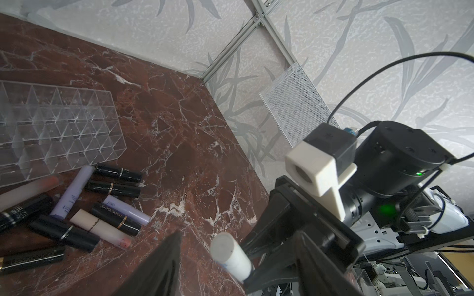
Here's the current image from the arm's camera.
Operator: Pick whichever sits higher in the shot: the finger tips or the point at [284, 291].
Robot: In the shot, the finger tips appear higher than the point at [284, 291].
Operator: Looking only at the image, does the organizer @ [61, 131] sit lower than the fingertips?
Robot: No.
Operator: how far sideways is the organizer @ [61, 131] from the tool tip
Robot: Roughly 27.6cm left for the organizer @ [61, 131].
